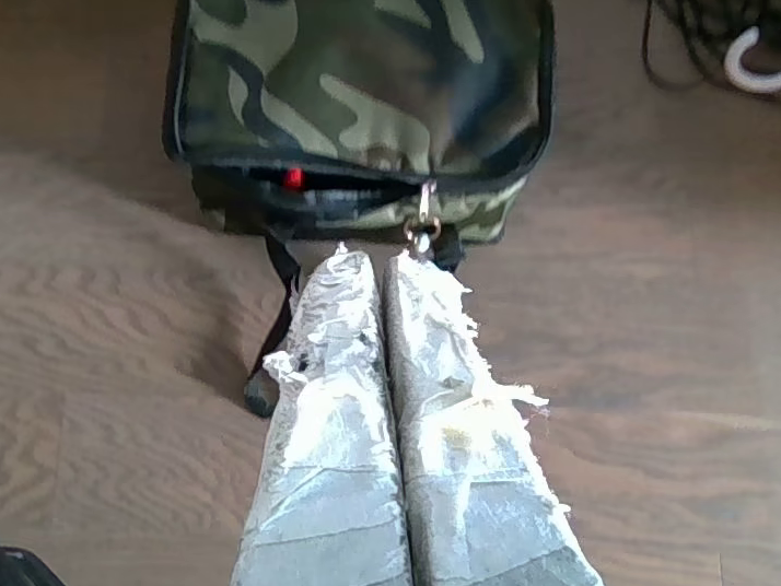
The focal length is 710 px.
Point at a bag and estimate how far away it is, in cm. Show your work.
Position in the image: (360, 107)
Edge pixels: (193, 184), (511, 203)
Apparent size = sqrt((511 - 193)**2 + (203 - 184)**2) = 319 px
True size ~ 26.6 cm
Distance = focal length * true size / apparent size = 710 * 26.6 / 319 = 59.2 cm
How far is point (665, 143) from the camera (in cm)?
73.1
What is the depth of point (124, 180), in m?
0.737
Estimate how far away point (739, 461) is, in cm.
65.1
